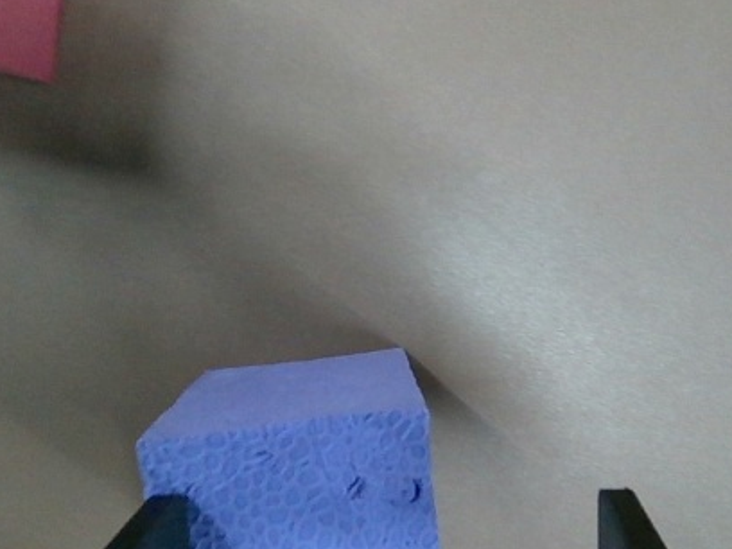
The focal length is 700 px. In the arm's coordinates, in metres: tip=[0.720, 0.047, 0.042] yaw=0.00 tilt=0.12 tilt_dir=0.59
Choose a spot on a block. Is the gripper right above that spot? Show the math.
Block: at (300, 461)
Spot straight below the gripper: (395, 502)
Offset right in the image ≈ -0.020 m
Offset up in the image ≈ 0.017 m
Image right, in the arm's axes = (cos(yaw), sin(yaw)) = (cos(0.00), sin(0.00)) = (1.000, 0.000)
Image up, in the arm's axes = (-sin(yaw), cos(yaw)) = (0.000, 1.000)
Move = offset right × image right + offset up × image up = -0.020 × (1.000, 0.000) + 0.017 × (0.000, 1.000) = (-0.020, 0.017) m
Goal = tip + move = (0.720, 0.047) + (-0.020, 0.017) = (0.700, 0.064) m
Length of the move = √((-0.020)² + 0.017²) = 0.026 m
Lined up (within 0.02 m)? 0.026 ≥ 0.02, so no
